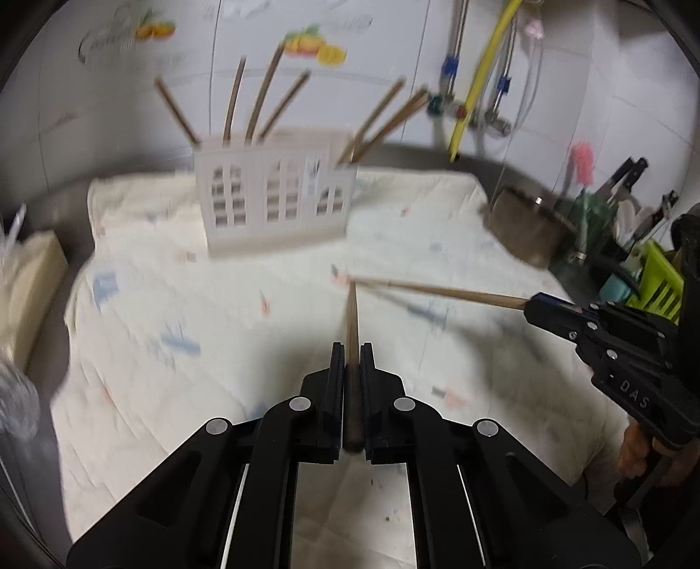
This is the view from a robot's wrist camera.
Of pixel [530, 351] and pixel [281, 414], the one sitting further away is pixel [530, 351].
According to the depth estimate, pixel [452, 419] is 19.9 centimetres from the camera.
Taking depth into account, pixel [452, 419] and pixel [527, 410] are 9.0 centimetres apart.
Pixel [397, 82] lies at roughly 36.3 centimetres from the camera.
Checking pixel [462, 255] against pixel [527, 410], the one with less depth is pixel [527, 410].
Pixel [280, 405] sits 7.8 centimetres from the camera.
